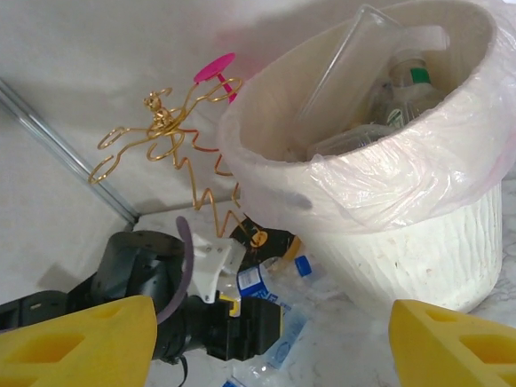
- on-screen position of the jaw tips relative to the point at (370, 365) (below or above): above
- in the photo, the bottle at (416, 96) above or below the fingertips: above
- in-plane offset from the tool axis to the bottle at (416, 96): 15.0 cm right; 0.0 cm up
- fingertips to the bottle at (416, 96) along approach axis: 30.4 cm
